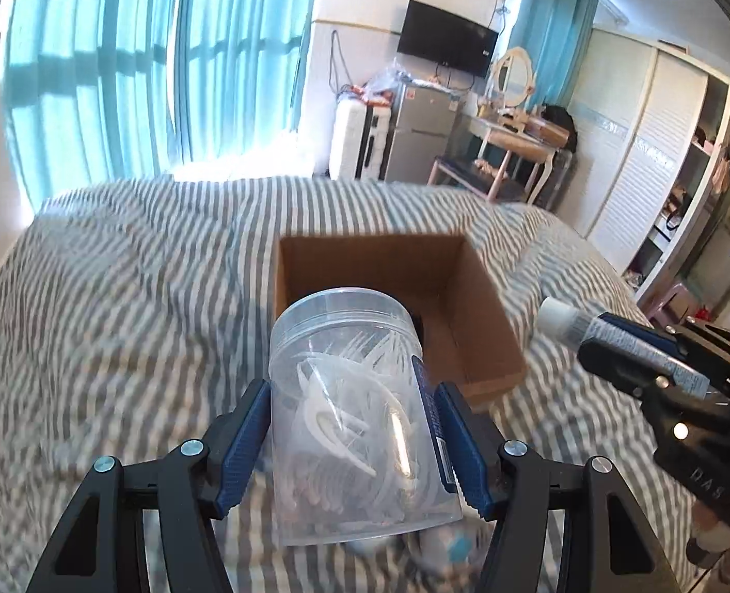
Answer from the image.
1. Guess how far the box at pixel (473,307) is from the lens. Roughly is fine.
1 foot
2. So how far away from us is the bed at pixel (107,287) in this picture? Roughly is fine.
1 foot
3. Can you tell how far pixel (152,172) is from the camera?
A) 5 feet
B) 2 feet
A) 5 feet
